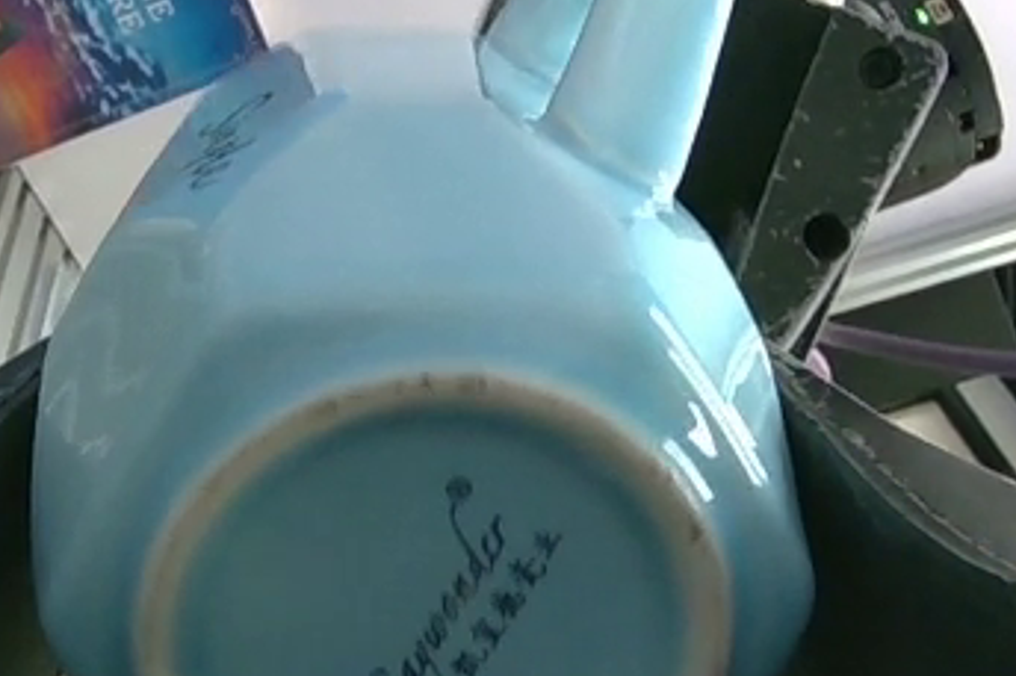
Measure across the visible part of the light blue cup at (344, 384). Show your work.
Actual size: about 6.4 cm
Opposite edges: (42, 411), (760, 348)
Apparent size = sqrt((760 - 42)^2 + (411 - 348)^2) = 721 px
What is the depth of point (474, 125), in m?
0.101
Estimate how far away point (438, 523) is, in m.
0.084
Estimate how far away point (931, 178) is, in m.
0.295
